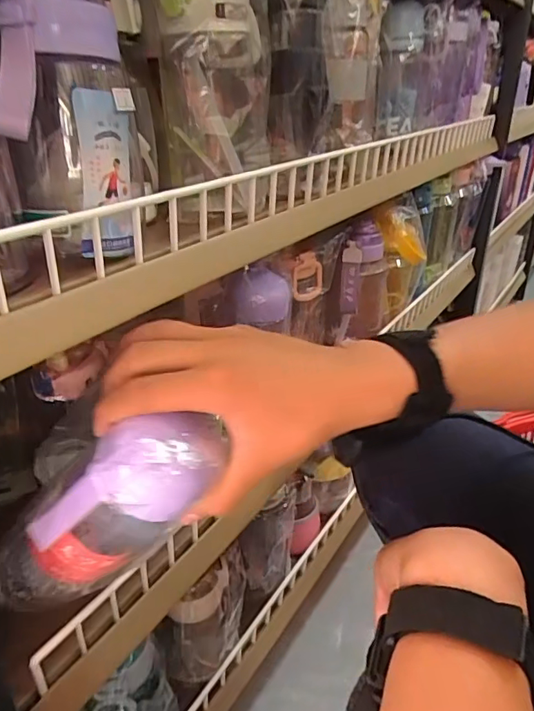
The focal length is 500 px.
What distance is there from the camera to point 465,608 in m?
0.219

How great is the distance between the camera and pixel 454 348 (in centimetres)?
33.0

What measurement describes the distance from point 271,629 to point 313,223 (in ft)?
1.831

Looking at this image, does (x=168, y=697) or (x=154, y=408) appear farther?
(x=168, y=697)

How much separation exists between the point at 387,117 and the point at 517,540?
65.4 centimetres

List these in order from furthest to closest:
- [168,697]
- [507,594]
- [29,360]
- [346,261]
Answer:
[346,261]
[168,697]
[29,360]
[507,594]

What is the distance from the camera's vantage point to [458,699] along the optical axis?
7.47 inches

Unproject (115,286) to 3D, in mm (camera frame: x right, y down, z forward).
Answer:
(-95, -43, 313)

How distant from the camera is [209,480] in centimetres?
28.3

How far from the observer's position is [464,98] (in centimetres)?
92.0

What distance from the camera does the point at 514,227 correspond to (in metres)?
1.580

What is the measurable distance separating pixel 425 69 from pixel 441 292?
1.319 ft

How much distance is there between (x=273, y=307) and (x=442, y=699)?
1.231 feet

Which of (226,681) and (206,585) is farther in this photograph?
(226,681)

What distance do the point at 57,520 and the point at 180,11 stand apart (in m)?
0.353

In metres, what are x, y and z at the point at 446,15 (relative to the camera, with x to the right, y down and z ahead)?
(0.272, -0.516, 0.766)

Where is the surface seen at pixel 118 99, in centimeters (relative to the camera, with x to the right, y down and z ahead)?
(-8.8, -15.2, 29.6)

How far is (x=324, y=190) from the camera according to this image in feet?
1.777

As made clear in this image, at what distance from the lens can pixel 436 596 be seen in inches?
8.91

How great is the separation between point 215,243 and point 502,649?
0.306 meters

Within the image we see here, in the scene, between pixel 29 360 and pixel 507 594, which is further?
pixel 29 360

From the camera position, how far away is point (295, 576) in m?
0.744

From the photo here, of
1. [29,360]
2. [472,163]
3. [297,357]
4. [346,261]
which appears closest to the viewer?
[29,360]
